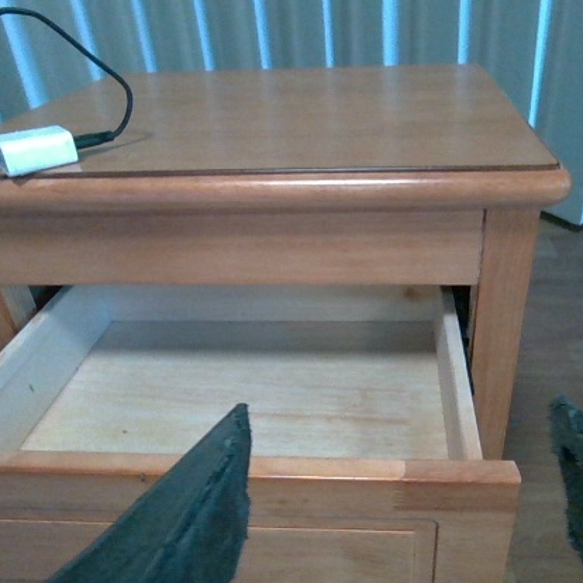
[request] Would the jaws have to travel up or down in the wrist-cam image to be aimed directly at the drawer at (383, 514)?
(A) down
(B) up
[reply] A
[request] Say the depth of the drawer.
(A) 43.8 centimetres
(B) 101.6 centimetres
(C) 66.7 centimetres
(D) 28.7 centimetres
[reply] D
